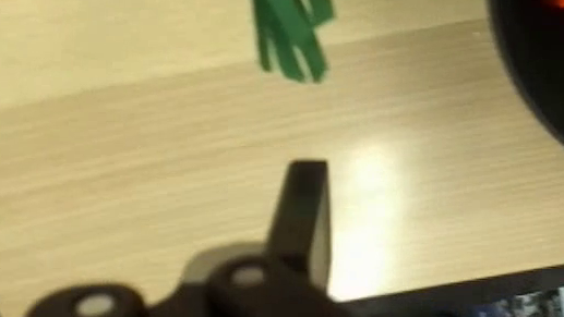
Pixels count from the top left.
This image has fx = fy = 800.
(1) Which of the surface at column 537, row 1 and the surface at column 345, row 87 is at the front, depth-wise?
Solution: That would be the surface at column 537, row 1.
(2) What depth does the camera see the surface at column 507, row 215 at?
Solution: Around 343 mm.
(3) Now find how far the surface at column 537, row 1 is from the surface at column 97, row 4.
Solution: The distance is about 166 mm.
(4) Looking at this photo, is the surface at column 531, row 13 or the surface at column 97, row 4 farther from where the picture was taken?
Solution: The surface at column 97, row 4 sits farther back.
